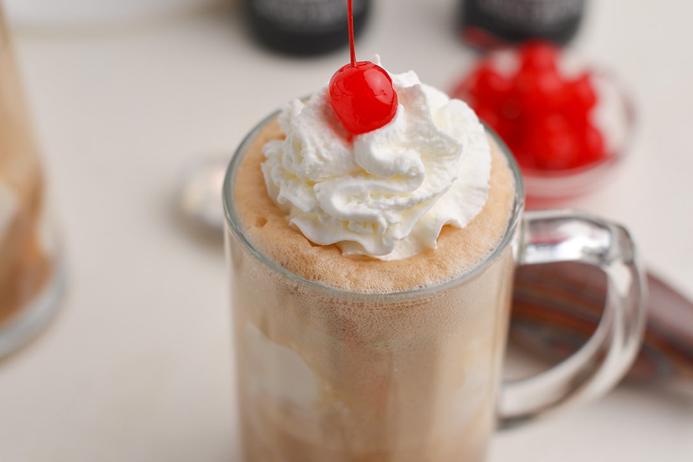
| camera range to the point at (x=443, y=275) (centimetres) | 33.3 |
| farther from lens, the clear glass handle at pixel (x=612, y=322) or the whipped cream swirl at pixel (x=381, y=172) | clear glass handle |
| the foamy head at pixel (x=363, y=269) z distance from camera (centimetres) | 33.3 |
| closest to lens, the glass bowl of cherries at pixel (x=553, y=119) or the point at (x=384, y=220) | point at (x=384, y=220) |
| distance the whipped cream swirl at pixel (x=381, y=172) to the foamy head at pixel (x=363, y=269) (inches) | 0.9 |
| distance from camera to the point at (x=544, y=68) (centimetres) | 54.5 |
